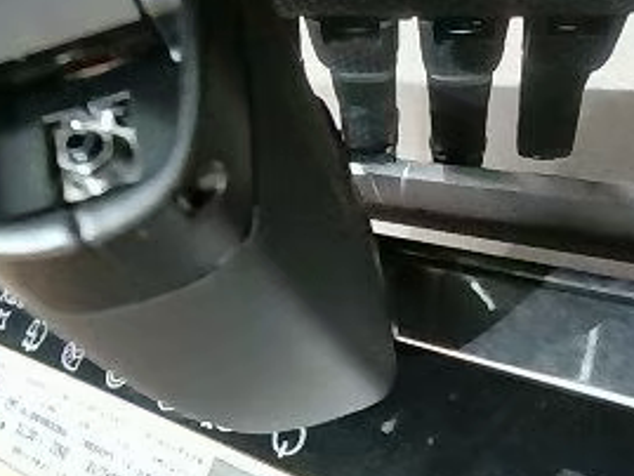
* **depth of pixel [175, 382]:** 79 millimetres
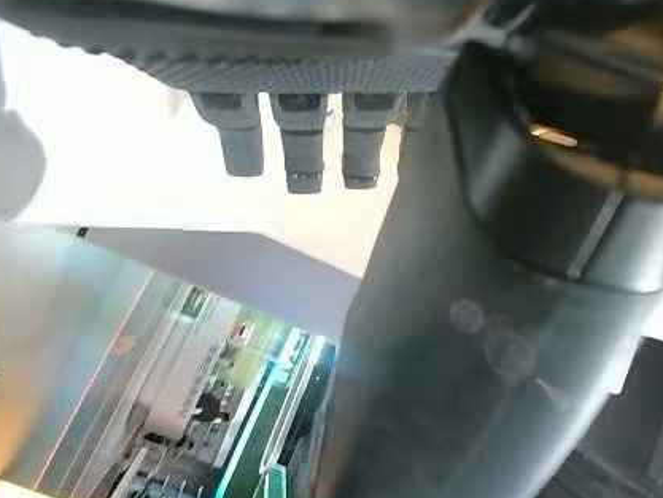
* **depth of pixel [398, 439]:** 77 millimetres
